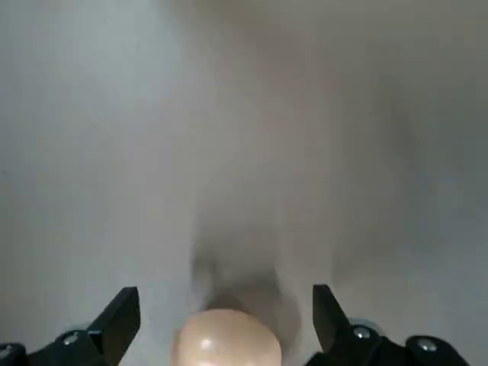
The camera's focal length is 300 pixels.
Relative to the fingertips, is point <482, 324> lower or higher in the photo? lower
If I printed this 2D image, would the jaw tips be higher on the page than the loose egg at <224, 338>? yes
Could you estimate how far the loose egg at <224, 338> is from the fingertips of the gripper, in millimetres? 24 mm
